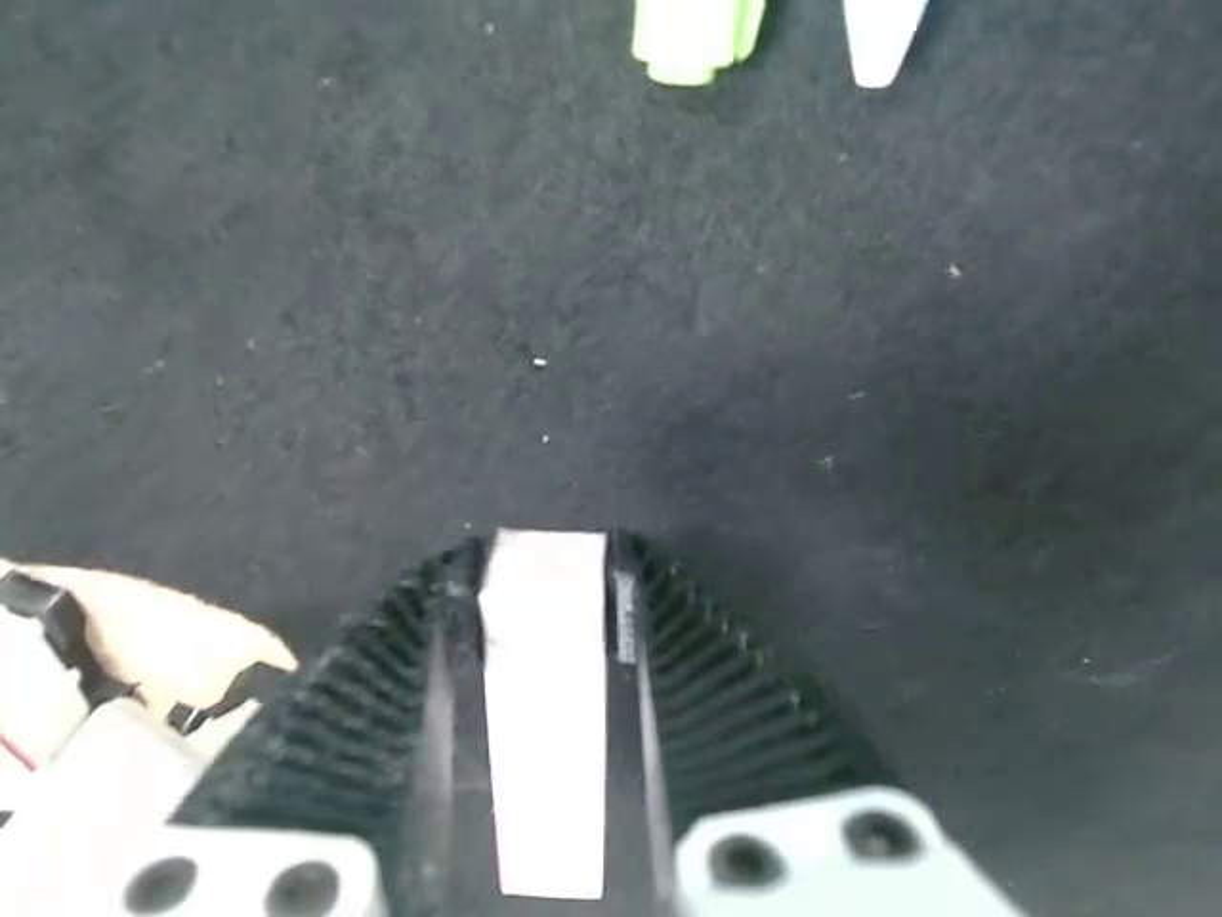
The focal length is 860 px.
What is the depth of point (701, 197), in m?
0.119
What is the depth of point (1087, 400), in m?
0.123
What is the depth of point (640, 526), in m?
0.147
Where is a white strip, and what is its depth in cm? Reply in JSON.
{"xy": [545, 593], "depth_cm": 12.3}
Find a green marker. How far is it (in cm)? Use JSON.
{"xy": [684, 39], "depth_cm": 10.0}
